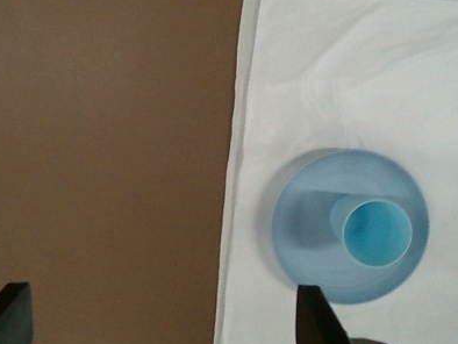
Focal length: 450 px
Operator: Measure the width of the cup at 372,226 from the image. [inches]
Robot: 3.3 in
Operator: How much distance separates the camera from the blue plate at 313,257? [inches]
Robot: 22.6 in
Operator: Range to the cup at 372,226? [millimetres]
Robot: 540 mm
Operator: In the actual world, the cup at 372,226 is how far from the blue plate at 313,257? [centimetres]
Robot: 8.5 cm
